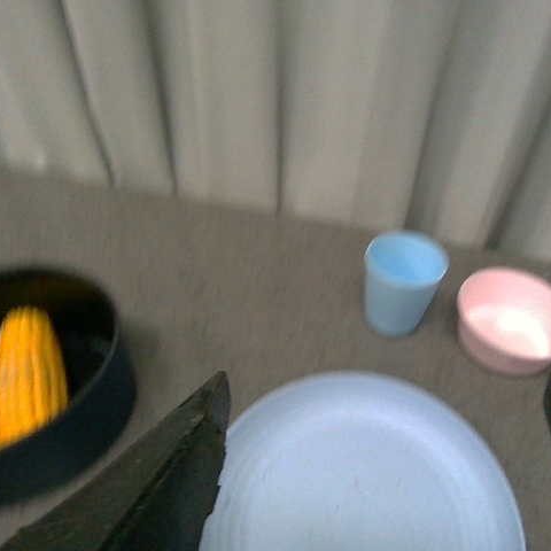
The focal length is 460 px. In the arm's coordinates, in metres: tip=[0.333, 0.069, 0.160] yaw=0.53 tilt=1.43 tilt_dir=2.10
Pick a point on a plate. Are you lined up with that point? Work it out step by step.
Plate: pixel (344, 462)
Where the gripper would land if lowered vertically: below the picture
Offset right in the picture ≈ 0.012 m
Offset up in the picture ≈ 0.130 m
Picture right, in the arm's axes = (cos(yaw), sin(yaw)) = (cos(0.53), sin(0.53)) = (0.863, 0.506)
Picture up, in the arm's axes = (-sin(yaw), cos(yaw)) = (-0.506, 0.863)
Move = offset right × picture right + offset up × picture up = 0.012 × (0.863, 0.506) + 0.130 × (-0.506, 0.863) = (-0.055, 0.118) m
Goal = tip + move = (0.333, 0.069) + (-0.055, 0.118) = (0.278, 0.187) m
Length of the move = √((-0.055)² + 0.118²) = 0.130 m
Lined up (within 0.02 m)? 0.130 ≥ 0.02, so no
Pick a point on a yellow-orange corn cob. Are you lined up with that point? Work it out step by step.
Yellow-orange corn cob: pixel (28, 379)
Where the gripper would land if lowered vertically: below the picture
Offset right in the picture ≈ -0.233 m
Offset up in the picture ≈ 0.158 m
Picture right, in the arm's axes = (cos(yaw), sin(yaw)) = (cos(0.53), sin(0.53)) = (0.863, 0.506)
Picture up, in the arm's axes = (-sin(yaw), cos(yaw)) = (-0.506, 0.863)
Move = offset right × picture right + offset up × picture up = -0.233 × (0.863, 0.506) + 0.158 × (-0.506, 0.863) = (-0.281, 0.018) m
Goal = tip + move = (0.333, 0.069) + (-0.281, 0.018) = (0.052, 0.087) m
Length of the move = √((-0.281)² + 0.018²) = 0.282 m
Lined up (within 0.02 m)? 0.282 ≥ 0.02, so no
